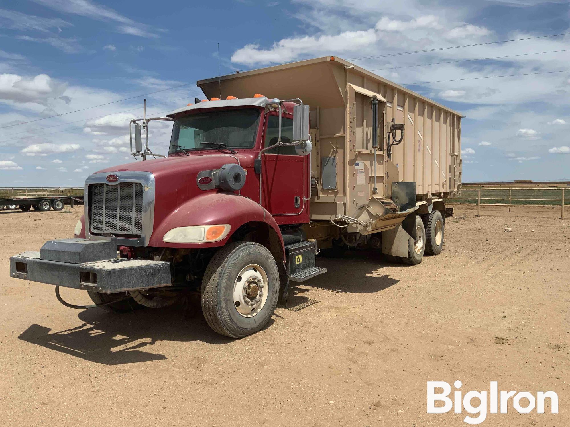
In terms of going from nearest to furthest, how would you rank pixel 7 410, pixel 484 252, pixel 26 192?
pixel 7 410
pixel 484 252
pixel 26 192

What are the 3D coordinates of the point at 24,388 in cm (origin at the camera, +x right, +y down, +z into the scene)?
(-217, 146, 386)

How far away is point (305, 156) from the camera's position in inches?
260

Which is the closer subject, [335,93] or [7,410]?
[7,410]

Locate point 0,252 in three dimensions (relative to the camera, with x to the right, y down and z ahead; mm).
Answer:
(-6735, 928, 10977)

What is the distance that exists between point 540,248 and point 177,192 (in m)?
9.98

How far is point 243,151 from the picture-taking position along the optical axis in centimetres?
577

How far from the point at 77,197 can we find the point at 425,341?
29.7m

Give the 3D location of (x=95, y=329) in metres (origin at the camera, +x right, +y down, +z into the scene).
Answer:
(-2.24, 1.38, 5.47)

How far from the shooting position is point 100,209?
504cm

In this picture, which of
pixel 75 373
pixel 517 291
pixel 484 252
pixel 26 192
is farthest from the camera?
pixel 26 192

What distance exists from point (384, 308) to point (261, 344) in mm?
2157

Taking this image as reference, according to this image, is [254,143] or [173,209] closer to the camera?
[173,209]

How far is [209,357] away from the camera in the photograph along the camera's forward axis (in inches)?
179

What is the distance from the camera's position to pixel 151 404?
359 cm

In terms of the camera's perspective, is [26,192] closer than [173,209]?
No

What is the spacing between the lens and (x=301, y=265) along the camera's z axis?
6.25 metres

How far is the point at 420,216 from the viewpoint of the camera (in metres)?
10.4

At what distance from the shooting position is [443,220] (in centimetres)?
1185

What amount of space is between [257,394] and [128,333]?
2.25m

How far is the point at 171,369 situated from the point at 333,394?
151cm

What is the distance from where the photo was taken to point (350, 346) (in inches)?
190

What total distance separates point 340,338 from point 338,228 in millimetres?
2886
